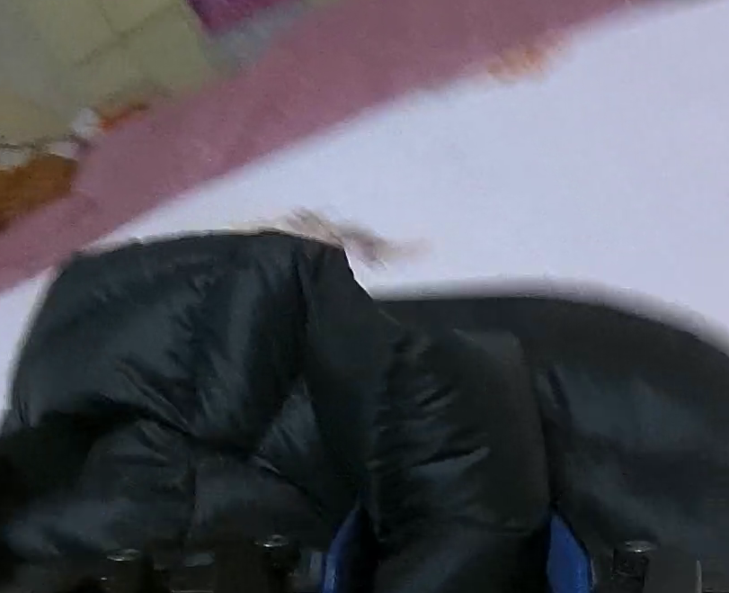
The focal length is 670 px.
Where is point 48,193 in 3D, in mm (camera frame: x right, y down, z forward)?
(-908, -306, 1774)

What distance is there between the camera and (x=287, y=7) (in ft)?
7.110

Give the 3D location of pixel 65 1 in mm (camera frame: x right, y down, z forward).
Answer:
(-1092, -1057, 2082)

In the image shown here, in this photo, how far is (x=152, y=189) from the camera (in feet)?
5.234

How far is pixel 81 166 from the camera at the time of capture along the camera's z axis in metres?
1.942

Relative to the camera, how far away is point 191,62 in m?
2.274

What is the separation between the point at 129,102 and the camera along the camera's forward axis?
92.49 inches

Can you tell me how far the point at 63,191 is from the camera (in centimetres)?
181.1

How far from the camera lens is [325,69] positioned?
63.98 inches

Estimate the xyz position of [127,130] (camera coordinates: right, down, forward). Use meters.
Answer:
(-0.772, -0.540, 2.043)

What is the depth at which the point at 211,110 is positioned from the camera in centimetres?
180.1

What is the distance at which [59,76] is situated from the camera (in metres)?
2.218
